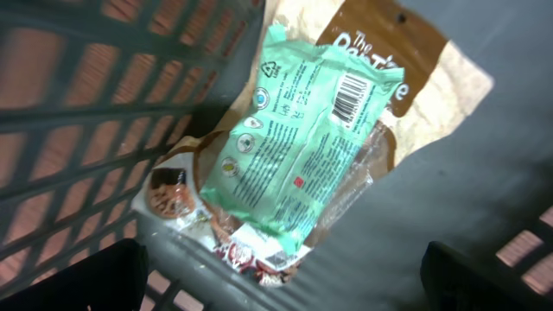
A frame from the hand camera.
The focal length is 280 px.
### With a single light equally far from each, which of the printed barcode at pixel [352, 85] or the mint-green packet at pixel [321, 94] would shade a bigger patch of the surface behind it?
the mint-green packet

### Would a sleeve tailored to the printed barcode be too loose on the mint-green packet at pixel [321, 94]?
no

